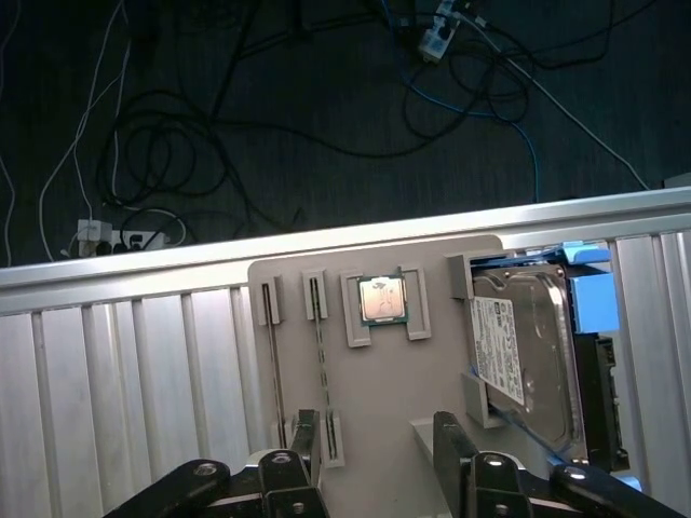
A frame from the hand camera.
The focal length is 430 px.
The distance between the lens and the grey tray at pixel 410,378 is 339 mm.
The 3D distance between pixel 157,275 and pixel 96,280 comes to 49 mm.
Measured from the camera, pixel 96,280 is 342 mm away.
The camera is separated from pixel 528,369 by 236 mm.
